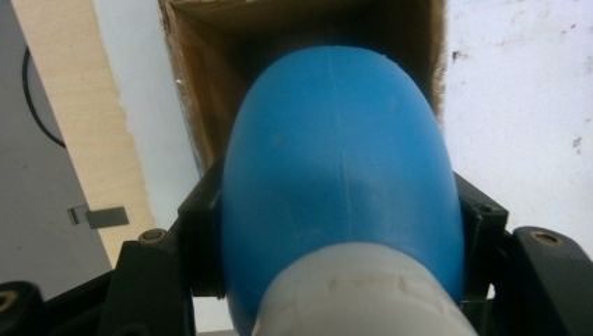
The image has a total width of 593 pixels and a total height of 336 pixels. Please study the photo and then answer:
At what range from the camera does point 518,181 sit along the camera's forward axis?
293 mm

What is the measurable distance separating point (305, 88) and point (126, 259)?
0.185 feet

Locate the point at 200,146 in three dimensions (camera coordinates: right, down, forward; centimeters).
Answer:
(-3.9, -0.9, 12.3)

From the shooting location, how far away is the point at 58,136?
38.65 inches

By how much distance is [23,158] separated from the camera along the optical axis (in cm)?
100.8

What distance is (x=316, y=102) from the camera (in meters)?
0.07

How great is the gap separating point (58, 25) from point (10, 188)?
3.587 feet

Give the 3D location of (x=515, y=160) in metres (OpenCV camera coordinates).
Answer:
(0.208, -0.008, 0.287)

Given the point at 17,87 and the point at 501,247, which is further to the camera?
the point at 17,87

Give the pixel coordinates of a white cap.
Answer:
[360, 297]

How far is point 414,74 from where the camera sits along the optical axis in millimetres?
126

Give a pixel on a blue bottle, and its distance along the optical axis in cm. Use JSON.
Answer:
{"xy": [336, 195], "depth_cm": 6.7}

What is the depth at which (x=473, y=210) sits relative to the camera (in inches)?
2.94

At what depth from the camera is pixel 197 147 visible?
12.3 cm

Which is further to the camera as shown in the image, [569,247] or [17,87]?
[17,87]

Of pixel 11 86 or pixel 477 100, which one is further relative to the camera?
pixel 11 86

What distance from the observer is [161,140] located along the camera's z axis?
30.2cm

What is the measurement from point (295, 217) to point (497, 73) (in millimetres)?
283

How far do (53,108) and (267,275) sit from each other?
34.9 cm
